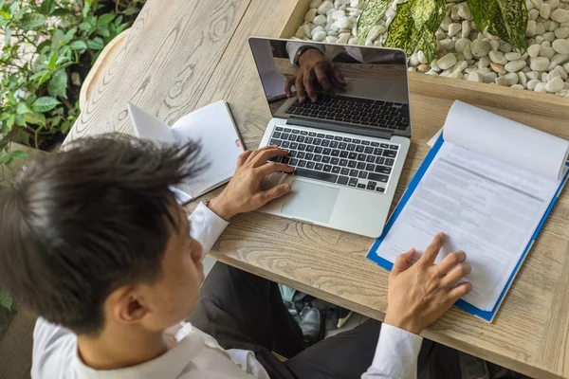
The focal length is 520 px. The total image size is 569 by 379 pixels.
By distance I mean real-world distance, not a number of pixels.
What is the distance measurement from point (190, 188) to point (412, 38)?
1.64ft

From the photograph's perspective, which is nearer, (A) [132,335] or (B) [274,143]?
(A) [132,335]

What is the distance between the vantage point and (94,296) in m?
0.56

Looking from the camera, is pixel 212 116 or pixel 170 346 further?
pixel 212 116

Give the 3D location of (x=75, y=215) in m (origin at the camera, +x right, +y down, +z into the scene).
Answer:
(-0.21, 0.03, 0.51)

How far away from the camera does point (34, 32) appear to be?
1.89 m

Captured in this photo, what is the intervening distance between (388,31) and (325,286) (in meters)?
0.52

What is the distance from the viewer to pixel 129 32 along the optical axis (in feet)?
4.17

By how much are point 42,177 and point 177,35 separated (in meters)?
0.76

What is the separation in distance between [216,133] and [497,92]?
1.70 ft

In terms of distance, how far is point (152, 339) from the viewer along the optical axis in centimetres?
67

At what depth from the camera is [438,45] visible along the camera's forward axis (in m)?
1.02

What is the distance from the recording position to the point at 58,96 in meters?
1.77

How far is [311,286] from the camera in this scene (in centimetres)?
83

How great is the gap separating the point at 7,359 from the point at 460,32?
149 centimetres

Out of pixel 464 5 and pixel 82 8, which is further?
pixel 82 8

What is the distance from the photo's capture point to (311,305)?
1.31 meters

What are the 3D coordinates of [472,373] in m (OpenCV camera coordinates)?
(0.38, 0.37, 1.05)

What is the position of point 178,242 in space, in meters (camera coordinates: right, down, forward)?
(-0.13, 0.06, 0.62)

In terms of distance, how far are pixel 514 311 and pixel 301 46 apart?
0.51 m

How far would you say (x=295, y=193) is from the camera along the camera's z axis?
0.92 meters

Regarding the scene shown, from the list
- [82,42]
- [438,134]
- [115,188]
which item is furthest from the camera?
[82,42]

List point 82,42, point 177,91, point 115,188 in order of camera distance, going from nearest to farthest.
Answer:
1. point 115,188
2. point 177,91
3. point 82,42
